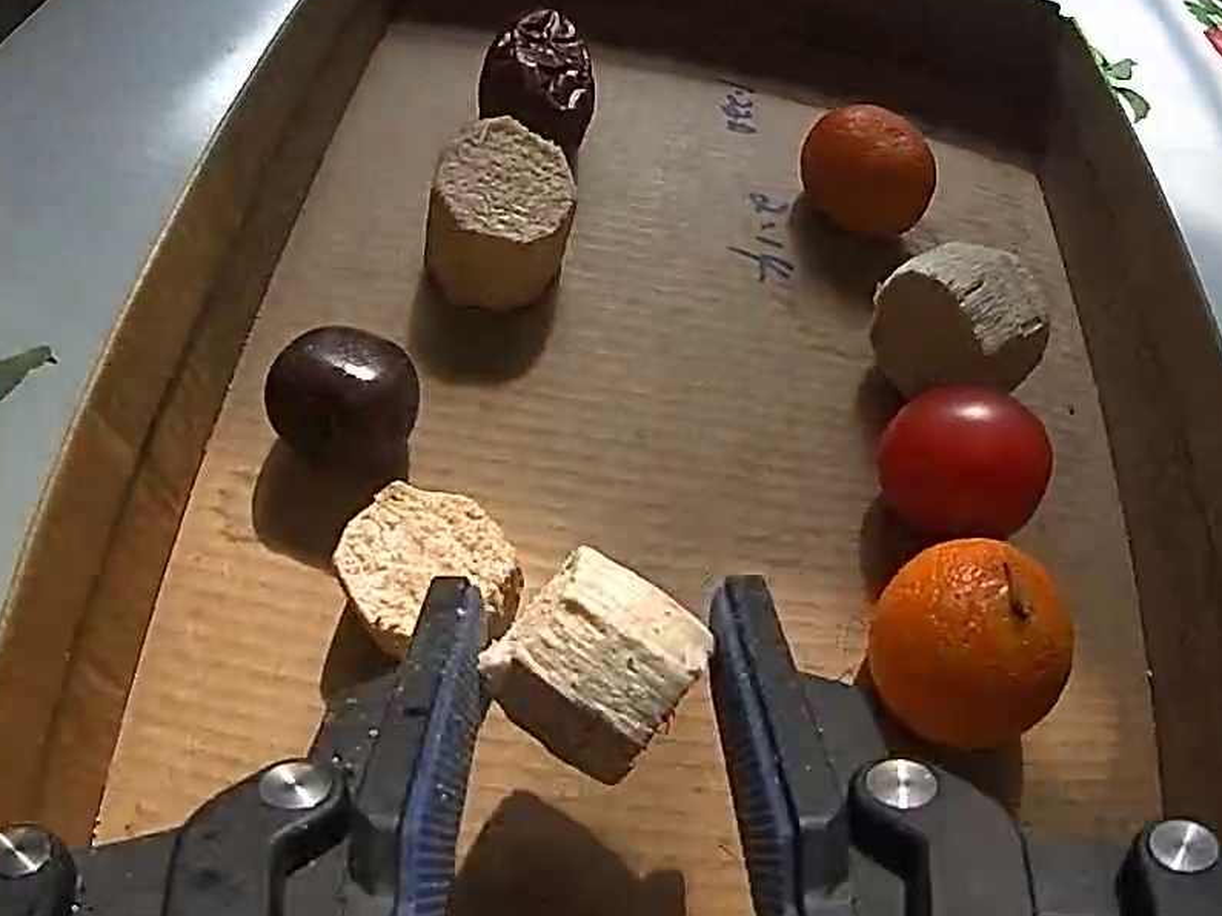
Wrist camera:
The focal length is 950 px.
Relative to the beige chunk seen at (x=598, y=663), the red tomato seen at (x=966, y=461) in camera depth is farther.
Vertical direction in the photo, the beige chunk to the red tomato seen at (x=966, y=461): up.
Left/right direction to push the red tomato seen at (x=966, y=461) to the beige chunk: left.
